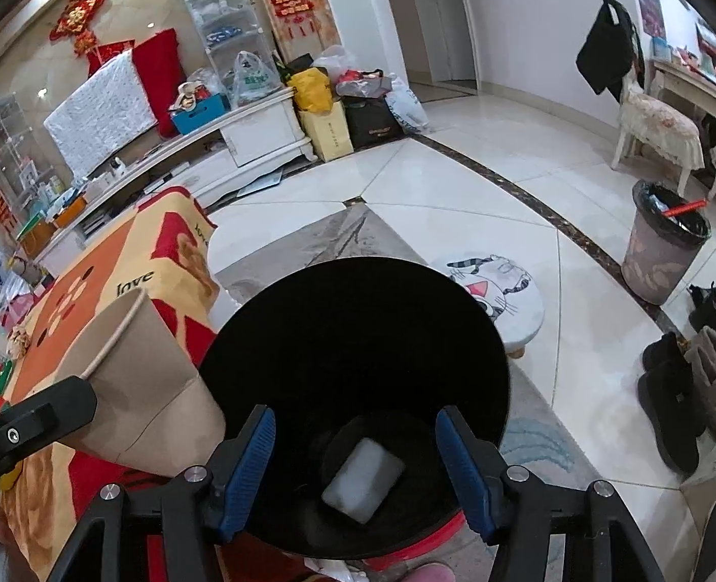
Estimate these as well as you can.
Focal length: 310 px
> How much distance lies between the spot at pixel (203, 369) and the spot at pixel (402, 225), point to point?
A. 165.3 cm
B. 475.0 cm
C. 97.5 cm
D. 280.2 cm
C
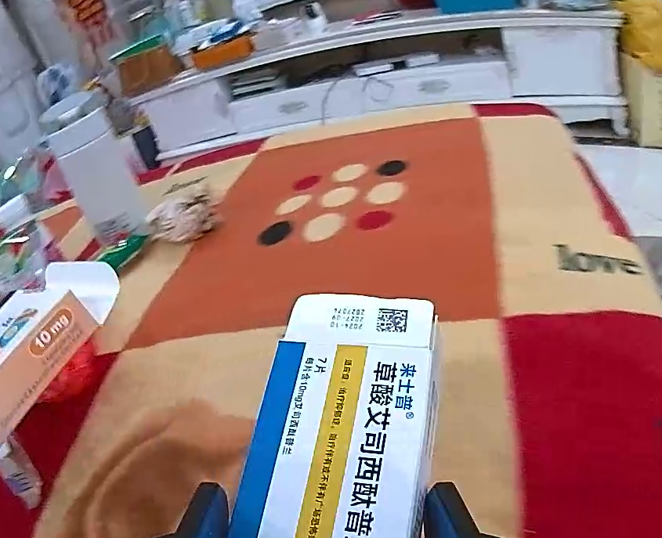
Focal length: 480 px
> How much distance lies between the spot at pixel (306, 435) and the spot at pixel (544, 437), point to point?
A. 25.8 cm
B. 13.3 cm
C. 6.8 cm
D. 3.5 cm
B
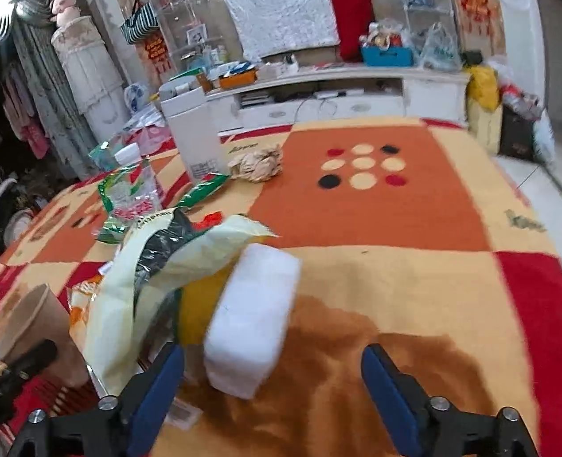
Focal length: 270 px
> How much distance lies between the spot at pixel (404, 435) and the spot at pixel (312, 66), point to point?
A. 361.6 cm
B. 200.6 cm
B
